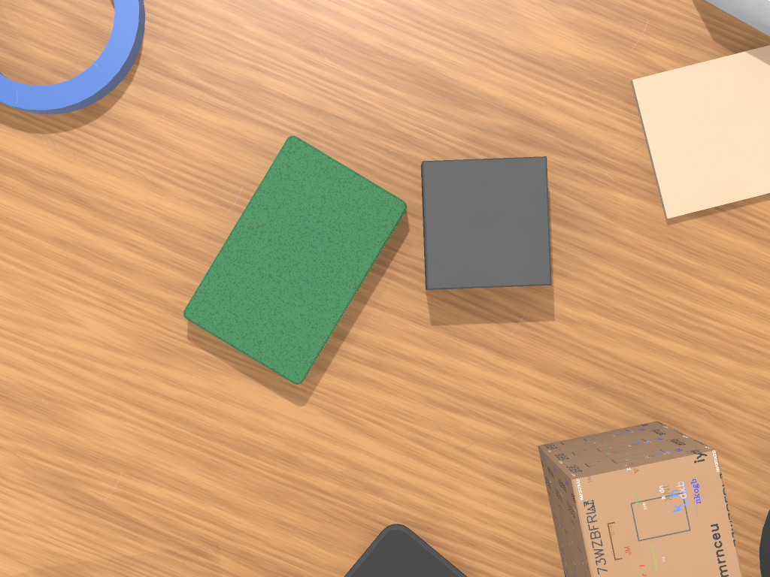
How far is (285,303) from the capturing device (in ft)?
3.105

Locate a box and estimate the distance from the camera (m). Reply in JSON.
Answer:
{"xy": [486, 223], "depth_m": 0.934}

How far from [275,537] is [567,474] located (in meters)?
0.211

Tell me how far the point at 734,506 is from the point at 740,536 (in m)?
0.016

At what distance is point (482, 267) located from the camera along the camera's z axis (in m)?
0.934

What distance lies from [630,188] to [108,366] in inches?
11.31

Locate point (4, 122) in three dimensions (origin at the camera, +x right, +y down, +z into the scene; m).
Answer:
(-0.198, -0.086, 0.971)

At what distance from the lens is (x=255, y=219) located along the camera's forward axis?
946mm

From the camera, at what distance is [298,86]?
0.971 meters

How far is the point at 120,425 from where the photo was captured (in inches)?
38.24

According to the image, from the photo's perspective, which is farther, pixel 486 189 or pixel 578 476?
pixel 486 189

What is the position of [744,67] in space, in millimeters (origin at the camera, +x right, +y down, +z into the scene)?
(186, -114, 964)

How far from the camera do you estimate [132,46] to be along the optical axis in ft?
3.108

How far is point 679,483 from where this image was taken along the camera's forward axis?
2.610 ft

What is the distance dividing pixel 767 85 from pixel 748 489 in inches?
8.27

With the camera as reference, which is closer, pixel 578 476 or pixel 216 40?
pixel 578 476

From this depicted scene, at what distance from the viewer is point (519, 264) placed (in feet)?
3.063
